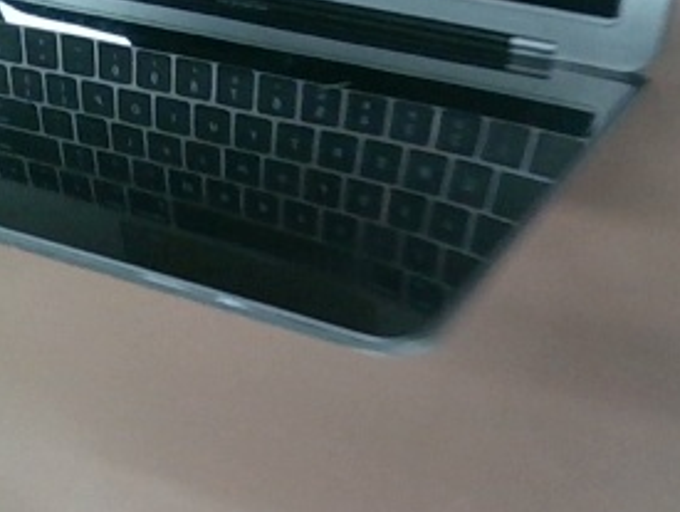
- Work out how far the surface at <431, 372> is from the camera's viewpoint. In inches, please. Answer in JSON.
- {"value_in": 16.0}
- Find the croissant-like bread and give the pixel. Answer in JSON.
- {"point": null}
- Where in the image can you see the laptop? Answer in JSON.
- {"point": [295, 92]}
